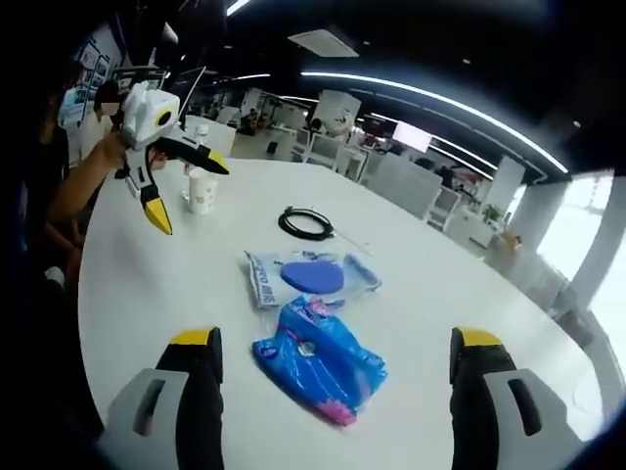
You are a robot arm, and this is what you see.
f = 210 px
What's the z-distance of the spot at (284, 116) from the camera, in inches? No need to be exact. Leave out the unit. 184
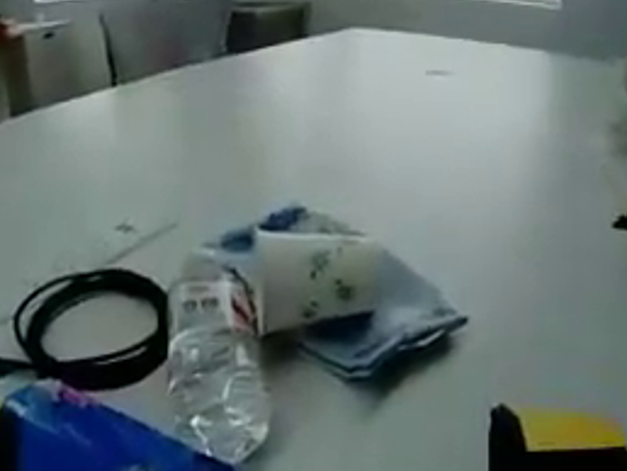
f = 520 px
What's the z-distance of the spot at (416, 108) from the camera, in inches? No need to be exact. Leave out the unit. 35
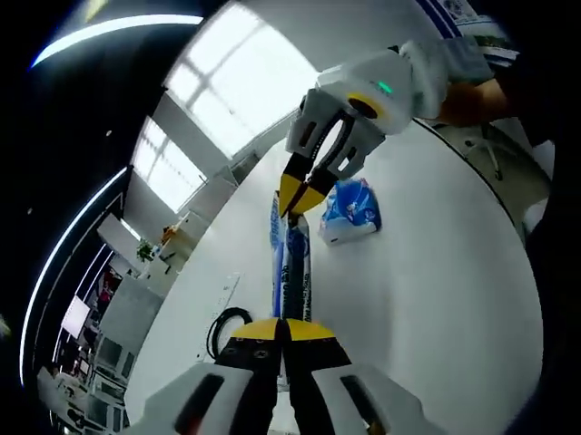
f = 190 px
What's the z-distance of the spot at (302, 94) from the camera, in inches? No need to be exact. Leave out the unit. 68
